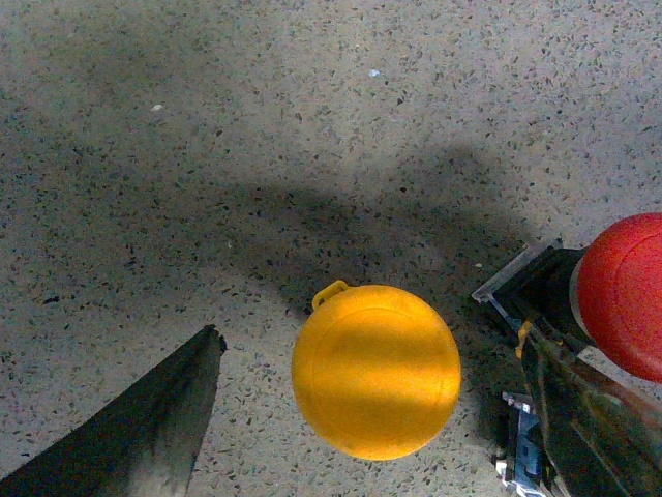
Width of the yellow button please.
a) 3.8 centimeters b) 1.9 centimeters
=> a
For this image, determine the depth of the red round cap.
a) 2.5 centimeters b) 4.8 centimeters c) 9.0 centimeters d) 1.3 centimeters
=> c
